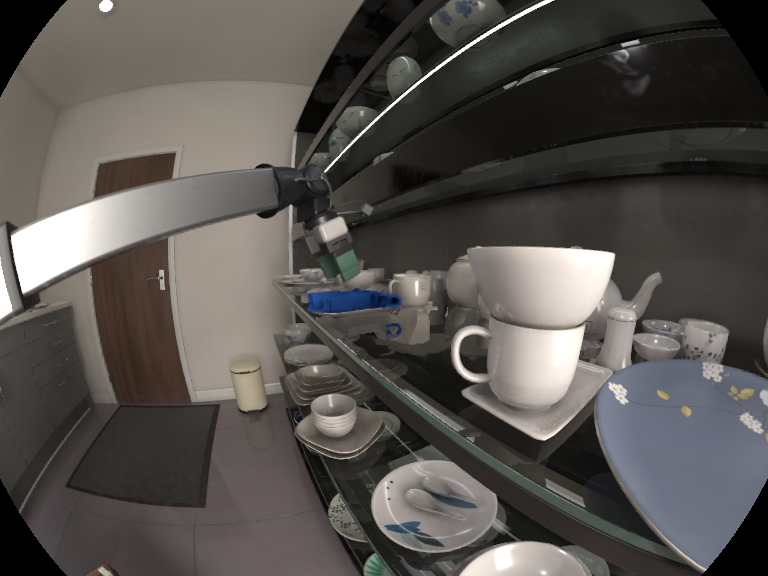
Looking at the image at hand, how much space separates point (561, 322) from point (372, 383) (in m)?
0.20

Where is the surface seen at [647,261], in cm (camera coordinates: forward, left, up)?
(31.6, -51.7, 5.2)

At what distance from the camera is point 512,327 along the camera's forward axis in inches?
5.71

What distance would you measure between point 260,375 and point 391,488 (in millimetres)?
1547

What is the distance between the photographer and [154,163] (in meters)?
1.26

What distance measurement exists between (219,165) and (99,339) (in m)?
1.74

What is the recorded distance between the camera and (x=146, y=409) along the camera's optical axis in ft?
4.17

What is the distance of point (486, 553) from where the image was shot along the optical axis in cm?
20.8

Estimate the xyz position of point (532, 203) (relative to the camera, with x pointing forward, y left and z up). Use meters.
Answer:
(0.555, -0.375, 0.214)

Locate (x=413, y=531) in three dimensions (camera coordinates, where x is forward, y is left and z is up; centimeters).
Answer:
(30.5, -5.1, -42.4)

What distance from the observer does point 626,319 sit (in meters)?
0.18

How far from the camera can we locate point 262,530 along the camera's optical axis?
66.0cm

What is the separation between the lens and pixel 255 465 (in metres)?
1.07

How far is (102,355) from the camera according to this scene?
1.13 meters

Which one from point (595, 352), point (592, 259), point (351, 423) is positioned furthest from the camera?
point (351, 423)

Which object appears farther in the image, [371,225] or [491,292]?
[371,225]

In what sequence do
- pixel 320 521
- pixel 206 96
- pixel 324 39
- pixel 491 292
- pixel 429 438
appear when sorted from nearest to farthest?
pixel 491 292 < pixel 429 438 < pixel 320 521 < pixel 324 39 < pixel 206 96

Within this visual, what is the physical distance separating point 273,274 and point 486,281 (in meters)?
1.94

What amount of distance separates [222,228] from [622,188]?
7.008 feet

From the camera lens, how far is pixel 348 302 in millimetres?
509

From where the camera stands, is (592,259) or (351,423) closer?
(592,259)

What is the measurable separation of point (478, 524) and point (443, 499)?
9.6 cm

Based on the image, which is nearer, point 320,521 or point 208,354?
point 320,521
